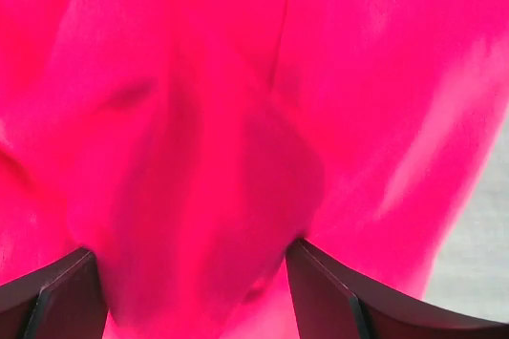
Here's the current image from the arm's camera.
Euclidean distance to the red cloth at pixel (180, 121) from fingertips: 5.0 cm.
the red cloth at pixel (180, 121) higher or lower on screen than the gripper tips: Higher.
